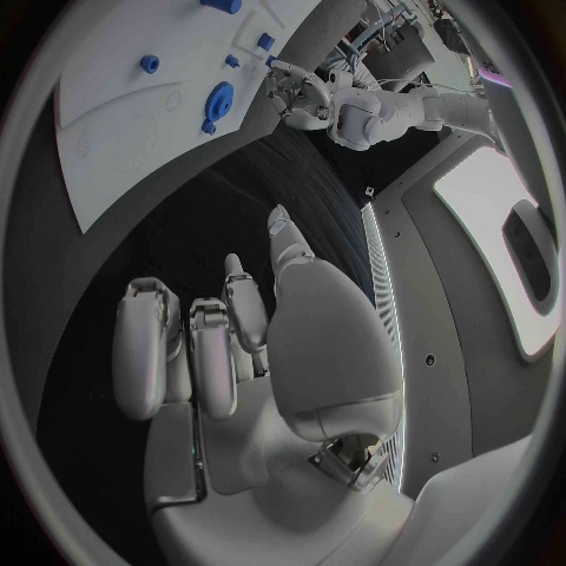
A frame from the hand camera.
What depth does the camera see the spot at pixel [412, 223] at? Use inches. 63.6
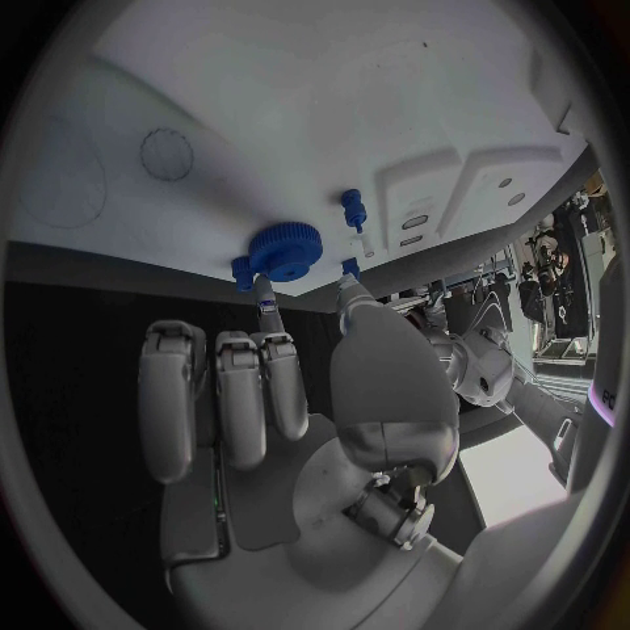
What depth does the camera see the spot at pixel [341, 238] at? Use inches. 6.0
